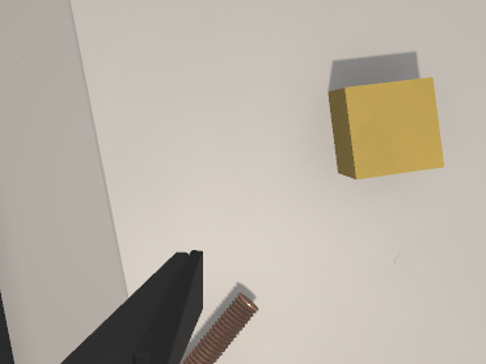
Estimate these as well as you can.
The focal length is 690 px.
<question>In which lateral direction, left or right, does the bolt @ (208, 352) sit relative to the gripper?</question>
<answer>left</answer>
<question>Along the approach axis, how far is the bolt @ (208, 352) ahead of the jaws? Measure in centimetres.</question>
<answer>~24.9 centimetres</answer>
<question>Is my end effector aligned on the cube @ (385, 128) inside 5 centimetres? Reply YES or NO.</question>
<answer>YES</answer>
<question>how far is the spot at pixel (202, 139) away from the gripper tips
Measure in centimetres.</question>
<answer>~30.9 centimetres</answer>
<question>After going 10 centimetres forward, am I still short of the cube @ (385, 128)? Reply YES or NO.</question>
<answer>YES</answer>
